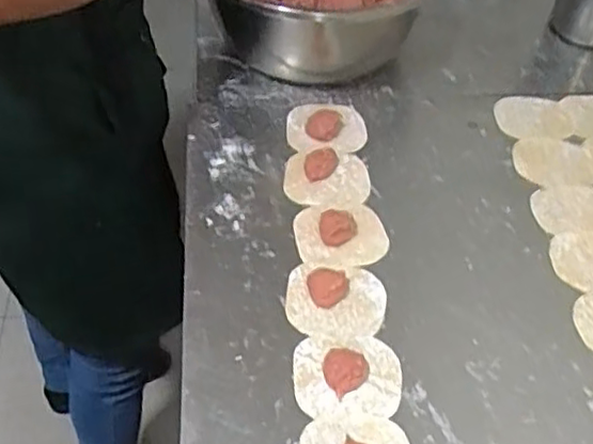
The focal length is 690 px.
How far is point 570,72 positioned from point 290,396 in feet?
2.009

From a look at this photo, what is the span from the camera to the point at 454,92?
80.0cm

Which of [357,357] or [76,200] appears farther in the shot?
[76,200]

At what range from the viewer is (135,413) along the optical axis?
40.70 inches

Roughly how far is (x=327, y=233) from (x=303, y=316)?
8.6 cm

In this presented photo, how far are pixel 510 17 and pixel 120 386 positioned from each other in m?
0.743

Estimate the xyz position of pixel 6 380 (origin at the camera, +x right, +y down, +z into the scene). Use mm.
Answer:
(-579, 317, 1391)

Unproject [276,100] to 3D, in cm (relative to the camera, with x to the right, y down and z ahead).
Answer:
(-2.3, -13.5, 76.9)

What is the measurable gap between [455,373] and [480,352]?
0.103 ft

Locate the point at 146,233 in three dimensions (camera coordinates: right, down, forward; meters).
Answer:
(-0.182, 0.014, 0.843)

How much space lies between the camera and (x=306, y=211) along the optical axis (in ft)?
2.153

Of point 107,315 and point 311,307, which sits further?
point 107,315

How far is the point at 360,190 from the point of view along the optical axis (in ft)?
2.220

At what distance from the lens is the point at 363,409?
53.3 cm

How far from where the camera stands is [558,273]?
0.628 metres

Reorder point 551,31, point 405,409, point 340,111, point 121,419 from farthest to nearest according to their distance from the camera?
point 121,419, point 551,31, point 340,111, point 405,409

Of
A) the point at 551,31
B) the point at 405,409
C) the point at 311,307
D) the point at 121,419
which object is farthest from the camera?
the point at 121,419

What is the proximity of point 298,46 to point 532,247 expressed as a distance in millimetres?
321

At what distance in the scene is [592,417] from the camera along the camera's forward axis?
1.765ft

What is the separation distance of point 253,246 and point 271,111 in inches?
7.40

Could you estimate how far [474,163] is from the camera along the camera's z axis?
2.350 ft

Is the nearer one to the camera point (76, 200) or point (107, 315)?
point (76, 200)

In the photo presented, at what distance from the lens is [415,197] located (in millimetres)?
683
